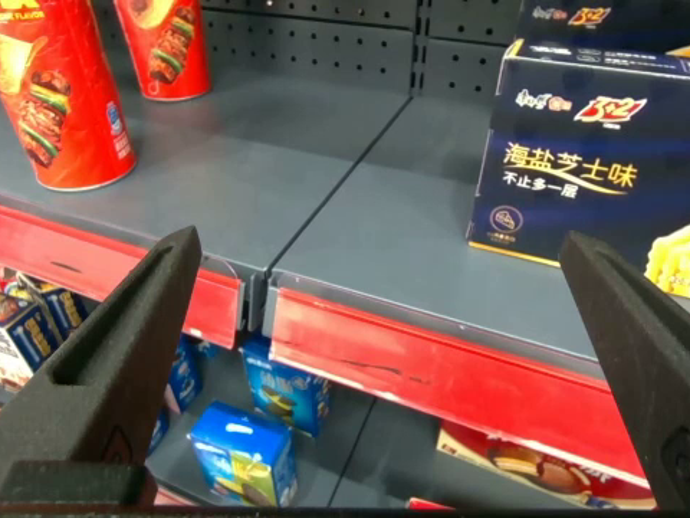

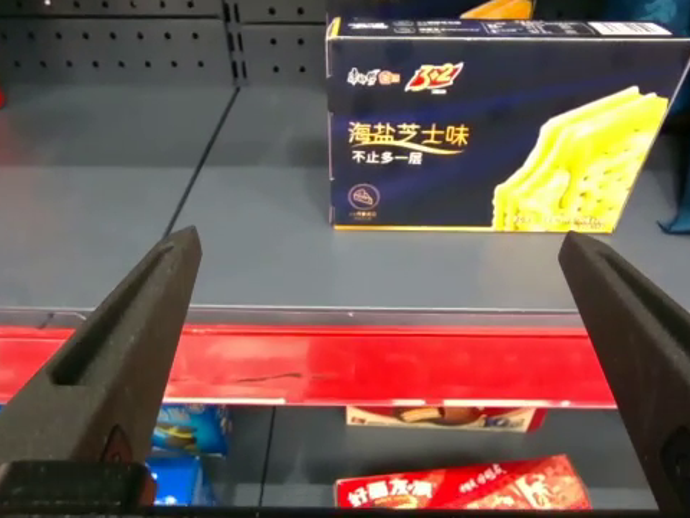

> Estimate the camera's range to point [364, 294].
Judging by eye, point [364, 294] is 23.5 cm from the camera.
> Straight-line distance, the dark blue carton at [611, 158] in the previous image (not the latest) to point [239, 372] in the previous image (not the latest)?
The dark blue carton at [611, 158] in the previous image (not the latest) and point [239, 372] in the previous image (not the latest) sit about 56.6 cm from each other.
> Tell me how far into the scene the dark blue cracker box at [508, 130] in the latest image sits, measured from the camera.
The depth of the dark blue cracker box at [508, 130] in the latest image is 23.1 cm.
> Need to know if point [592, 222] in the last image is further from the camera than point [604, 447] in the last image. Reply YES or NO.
NO.
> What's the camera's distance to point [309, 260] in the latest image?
Seen from the camera, point [309, 260] in the latest image lies at a depth of 25.6 cm.
